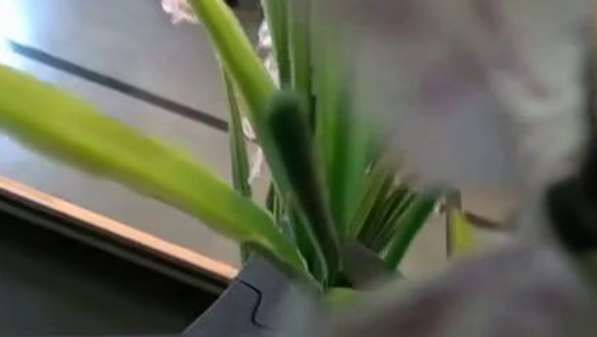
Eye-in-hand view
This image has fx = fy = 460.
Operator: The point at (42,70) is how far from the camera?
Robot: ~187.3 centimetres.
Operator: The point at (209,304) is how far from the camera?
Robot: ~37.4 centimetres.
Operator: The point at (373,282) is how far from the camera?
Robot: ~7.5 centimetres.
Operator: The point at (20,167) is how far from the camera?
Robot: ~153.8 centimetres.
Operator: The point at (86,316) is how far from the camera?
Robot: ~33.6 centimetres.
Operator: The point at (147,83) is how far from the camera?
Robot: ~202.8 centimetres.
